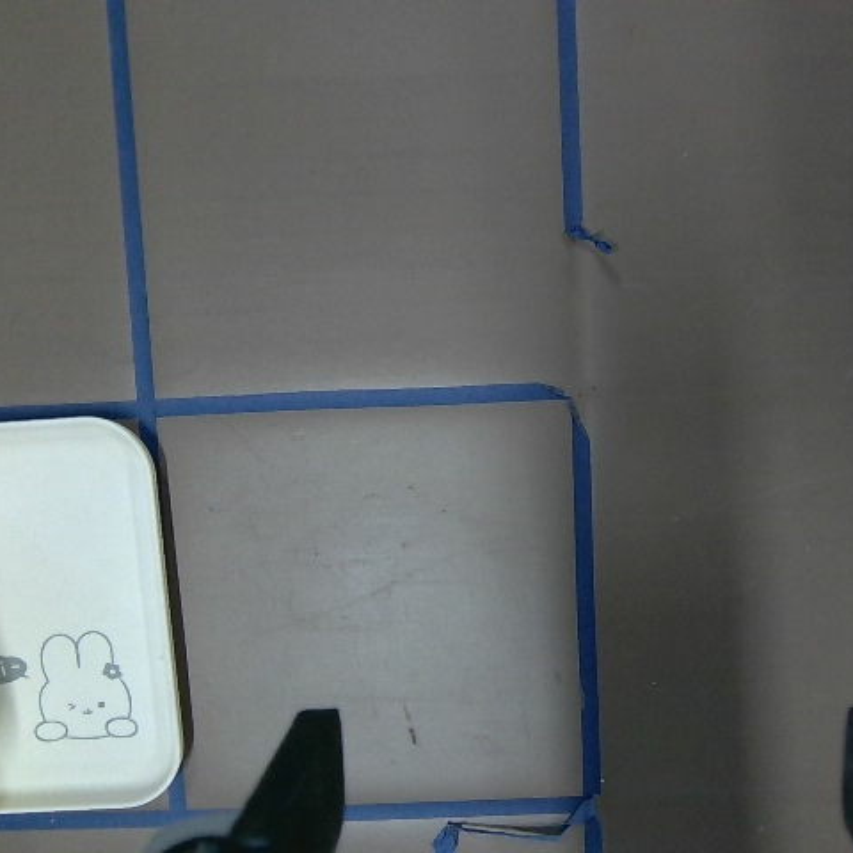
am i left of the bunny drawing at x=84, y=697 Nope
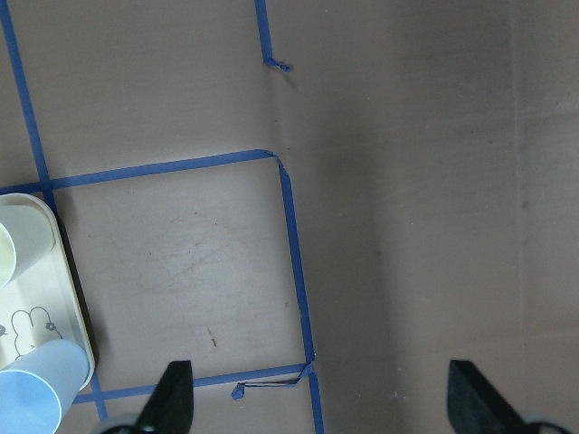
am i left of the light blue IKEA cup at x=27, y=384 Nope
